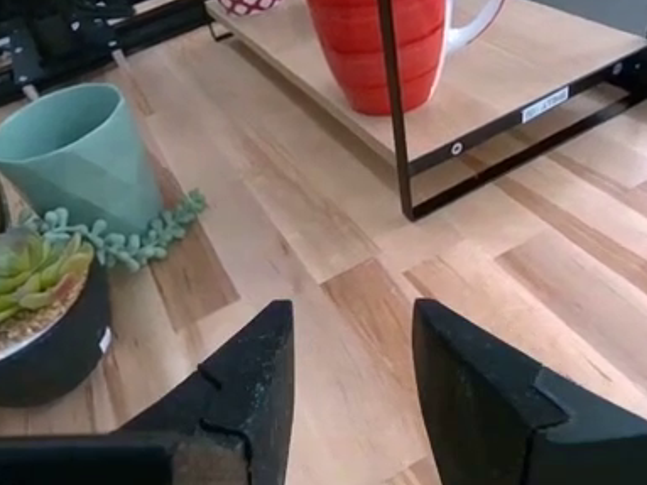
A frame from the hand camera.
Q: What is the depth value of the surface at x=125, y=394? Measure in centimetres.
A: About 29.4 centimetres.
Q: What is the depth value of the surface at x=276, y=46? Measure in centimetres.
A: About 47.8 centimetres.
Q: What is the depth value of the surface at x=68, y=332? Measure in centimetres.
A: About 26.8 centimetres.
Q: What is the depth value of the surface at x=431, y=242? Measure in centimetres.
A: About 33.4 centimetres.
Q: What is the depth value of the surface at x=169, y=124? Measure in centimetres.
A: About 50.4 centimetres.
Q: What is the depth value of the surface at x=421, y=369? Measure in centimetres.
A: About 9.8 centimetres.
